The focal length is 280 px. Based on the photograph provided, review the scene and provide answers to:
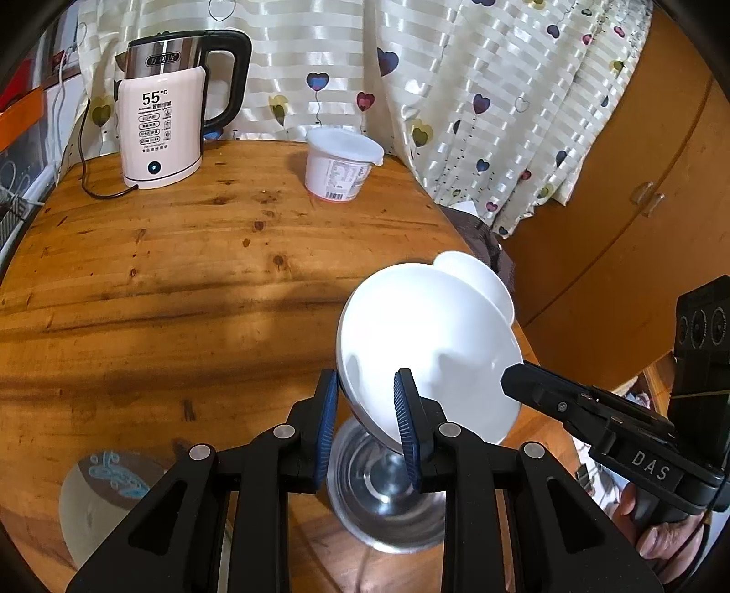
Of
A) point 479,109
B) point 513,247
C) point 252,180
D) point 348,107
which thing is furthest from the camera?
point 513,247

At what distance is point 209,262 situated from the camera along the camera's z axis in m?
0.271

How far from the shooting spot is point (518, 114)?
0.595 m

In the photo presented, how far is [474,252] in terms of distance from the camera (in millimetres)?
729

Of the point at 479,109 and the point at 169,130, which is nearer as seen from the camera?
the point at 169,130

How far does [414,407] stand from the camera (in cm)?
9.1

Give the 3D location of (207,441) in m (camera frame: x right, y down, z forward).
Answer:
(-0.121, 0.106, 0.176)

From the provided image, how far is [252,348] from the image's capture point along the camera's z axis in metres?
0.236

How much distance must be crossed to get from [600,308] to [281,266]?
37.93 inches

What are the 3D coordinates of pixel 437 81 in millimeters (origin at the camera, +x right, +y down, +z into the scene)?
(167, -503, 463)

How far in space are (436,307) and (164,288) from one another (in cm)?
25.7

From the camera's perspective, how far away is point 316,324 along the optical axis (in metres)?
0.273

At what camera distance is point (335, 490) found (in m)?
0.156

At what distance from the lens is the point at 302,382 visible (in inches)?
9.23

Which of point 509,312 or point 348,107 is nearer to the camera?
point 509,312

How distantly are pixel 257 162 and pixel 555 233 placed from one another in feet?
3.112

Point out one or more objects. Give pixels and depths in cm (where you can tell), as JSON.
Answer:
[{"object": "curtain", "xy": [456, 68]}, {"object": "kettle", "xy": [168, 109], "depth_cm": 23.0}, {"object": "lidded tub", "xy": [342, 164], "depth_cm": 34.5}, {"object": "worktop", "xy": [182, 283], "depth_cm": 24.5}, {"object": "white plate", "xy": [429, 346], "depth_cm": 17.4}]

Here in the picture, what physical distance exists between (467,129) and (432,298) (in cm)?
75.5
